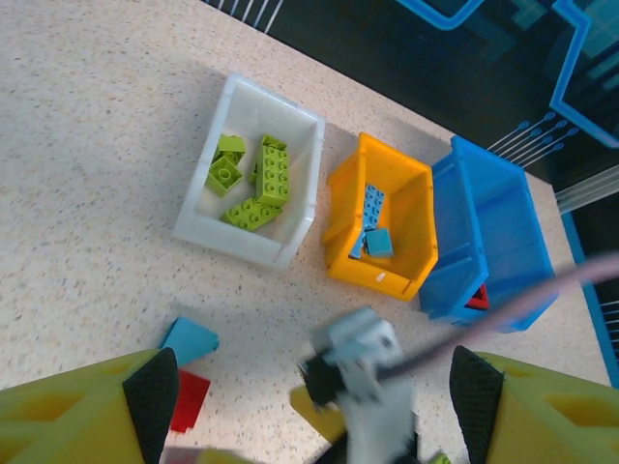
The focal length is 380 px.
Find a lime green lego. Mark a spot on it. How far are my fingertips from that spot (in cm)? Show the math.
Where the fingertips would meet: at (314, 369), depth ≈ 9.3 cm
Lime green lego: at (250, 215), depth ≈ 40.8 cm
Forward = object depth − fingertip depth = 40.8 − 9.3 = 31.5 cm
Right of the fingertips ≈ -6.5 cm
Down from the fingertips ≈ -5.2 cm
Straight-line distance = √(forward² + right² + down²) = √(31.5² + (-6.5)² + (-5.2)²) = 32.6 cm
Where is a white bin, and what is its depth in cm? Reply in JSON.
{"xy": [250, 111], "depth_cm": 43.2}
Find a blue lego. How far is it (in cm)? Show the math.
Position in the image: (191, 340)
Edge pixels: (167, 333), (206, 354)
Size in the image = √((206 − 167)² + (354 − 333)²) = 44 px
Real size ≈ 3.7 cm
Depth = focal length × real size / size in the image = 380 × 3.7 / 44 = 32.0 cm
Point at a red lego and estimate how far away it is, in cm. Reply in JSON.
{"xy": [194, 387], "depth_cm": 30.6}
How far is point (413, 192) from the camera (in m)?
0.512
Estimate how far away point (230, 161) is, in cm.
43.5
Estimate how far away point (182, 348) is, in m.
0.312
